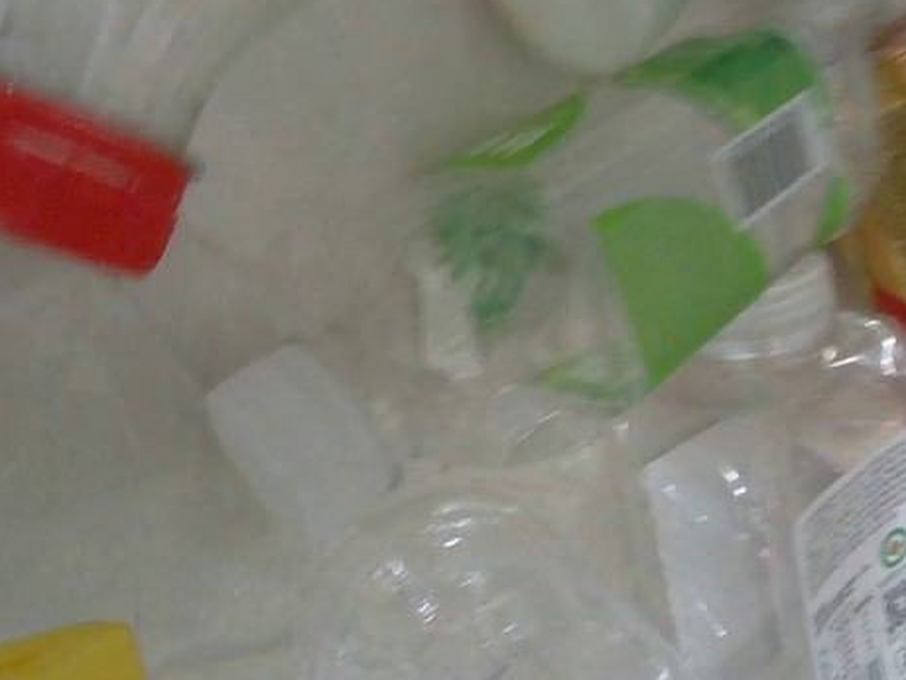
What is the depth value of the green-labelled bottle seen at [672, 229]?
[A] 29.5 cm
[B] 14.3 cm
[B]
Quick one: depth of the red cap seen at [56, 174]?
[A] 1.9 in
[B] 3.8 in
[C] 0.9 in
[B]
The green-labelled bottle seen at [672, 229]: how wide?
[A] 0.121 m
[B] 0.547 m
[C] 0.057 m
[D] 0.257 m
[C]
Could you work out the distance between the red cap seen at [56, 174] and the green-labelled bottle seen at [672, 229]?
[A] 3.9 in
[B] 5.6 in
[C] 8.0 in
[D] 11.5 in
[A]
